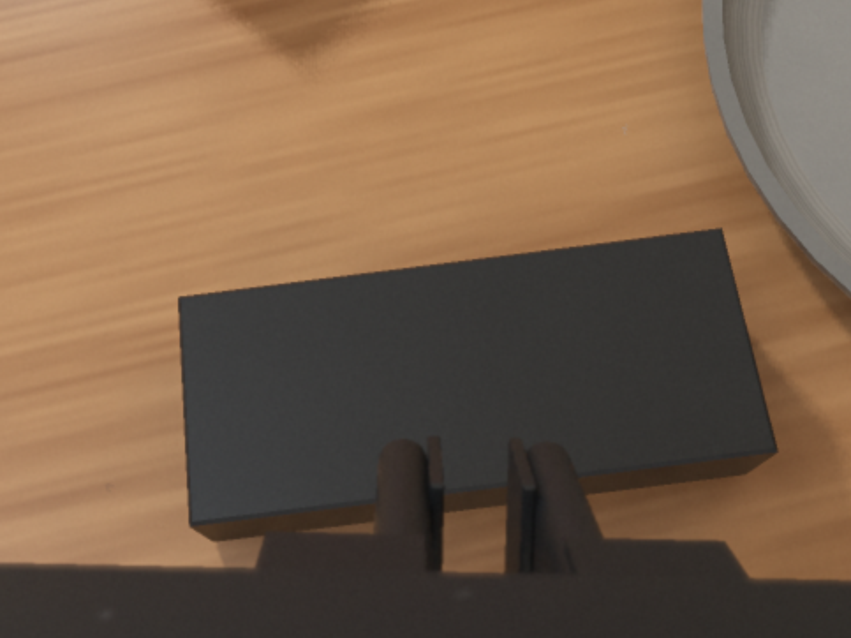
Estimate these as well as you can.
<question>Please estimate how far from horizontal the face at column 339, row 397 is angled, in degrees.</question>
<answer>0</answer>
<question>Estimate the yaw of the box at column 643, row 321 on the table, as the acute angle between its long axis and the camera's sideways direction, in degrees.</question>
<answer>7</answer>
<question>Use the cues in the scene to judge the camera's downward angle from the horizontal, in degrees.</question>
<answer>72</answer>
